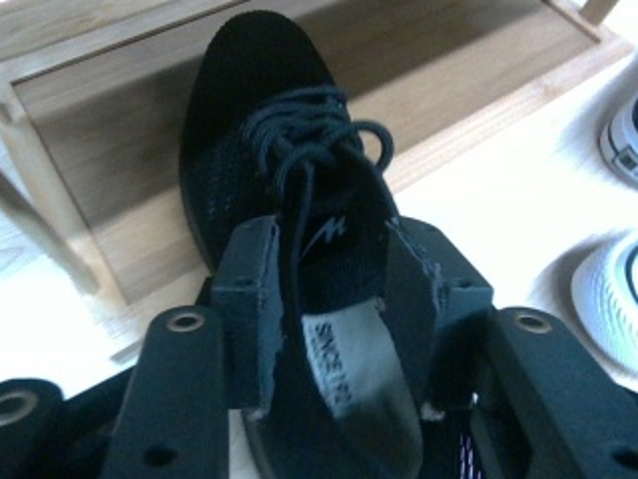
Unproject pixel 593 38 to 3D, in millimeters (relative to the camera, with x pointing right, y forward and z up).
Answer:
(234, 383, 172)

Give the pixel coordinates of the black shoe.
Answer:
(270, 130)

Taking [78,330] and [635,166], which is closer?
[78,330]

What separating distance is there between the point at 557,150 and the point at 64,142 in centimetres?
34.4

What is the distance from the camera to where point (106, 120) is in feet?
0.927

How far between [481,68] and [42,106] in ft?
1.074

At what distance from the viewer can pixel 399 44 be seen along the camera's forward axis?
1.160 feet

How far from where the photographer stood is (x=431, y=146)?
0.309m

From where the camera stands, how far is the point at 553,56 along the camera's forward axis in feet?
1.211

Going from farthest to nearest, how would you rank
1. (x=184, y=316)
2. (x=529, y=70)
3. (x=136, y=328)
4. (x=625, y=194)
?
(x=529, y=70) → (x=625, y=194) → (x=136, y=328) → (x=184, y=316)

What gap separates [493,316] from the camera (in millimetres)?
76

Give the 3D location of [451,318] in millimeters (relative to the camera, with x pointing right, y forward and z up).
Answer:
(23, 78, -14)

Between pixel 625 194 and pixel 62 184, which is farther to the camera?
pixel 625 194

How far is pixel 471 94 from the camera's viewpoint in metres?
0.338

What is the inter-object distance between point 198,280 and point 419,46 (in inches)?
10.24

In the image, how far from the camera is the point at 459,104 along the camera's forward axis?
33.1cm

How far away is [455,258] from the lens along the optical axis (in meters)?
0.086

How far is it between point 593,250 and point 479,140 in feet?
0.343
